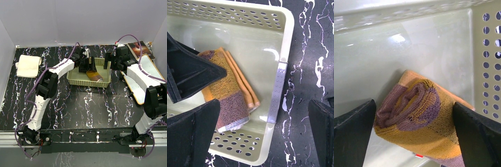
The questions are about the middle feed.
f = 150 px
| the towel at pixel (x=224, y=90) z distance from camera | 24.3 cm |
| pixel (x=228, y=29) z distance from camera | 29.1 cm |
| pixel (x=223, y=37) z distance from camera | 29.6 cm |
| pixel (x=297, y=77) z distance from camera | 25.7 cm |
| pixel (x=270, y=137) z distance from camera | 19.3 cm |
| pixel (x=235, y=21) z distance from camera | 26.2 cm |
